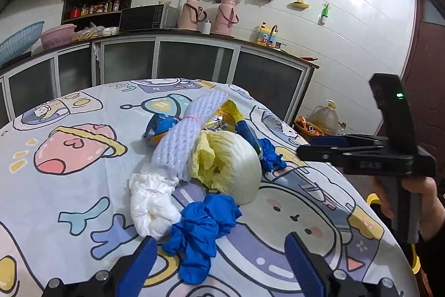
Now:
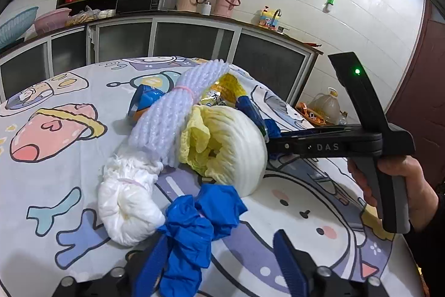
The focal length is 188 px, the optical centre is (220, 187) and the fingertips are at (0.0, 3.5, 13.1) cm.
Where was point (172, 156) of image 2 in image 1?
[185, 172]
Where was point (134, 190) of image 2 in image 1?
[159, 197]
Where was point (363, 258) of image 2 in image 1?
[349, 254]
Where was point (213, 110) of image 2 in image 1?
[217, 135]
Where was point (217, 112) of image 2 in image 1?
[219, 136]
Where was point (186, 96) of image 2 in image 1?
[195, 124]
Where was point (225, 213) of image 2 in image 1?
[226, 216]
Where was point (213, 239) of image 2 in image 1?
[217, 236]
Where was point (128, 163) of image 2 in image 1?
[152, 178]
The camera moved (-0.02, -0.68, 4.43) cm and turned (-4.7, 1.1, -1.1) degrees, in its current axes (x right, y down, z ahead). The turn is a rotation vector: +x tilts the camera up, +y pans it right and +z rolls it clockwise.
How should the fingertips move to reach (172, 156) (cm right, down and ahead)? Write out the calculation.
Same point in image 1: (185, 172)
Lens distortion: too large to triangulate
Depth ≈ 15.0 cm
Right of the camera ≈ -4.0 cm
Down from the camera ≈ -2.6 cm
Offset = (right, down, depth) − fingertips = (-4.0, -2.6, 15.0) − (0.0, 3.5, 13.1) = (-4.0, -6.1, 1.9) cm
Would closing now pinch that exact spot? no
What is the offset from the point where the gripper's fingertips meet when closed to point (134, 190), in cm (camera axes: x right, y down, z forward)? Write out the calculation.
Same point in image 1: (159, 197)
Lens distortion: too large to triangulate
Depth ≈ 11.3 cm
Right of the camera ≈ -5.6 cm
Down from the camera ≈ 0.2 cm
Offset = (right, down, depth) − fingertips = (-5.6, 0.2, 11.3) − (0.0, 3.5, 13.1) = (-5.6, -3.3, -1.8) cm
Would closing now pinch that exact spot? no
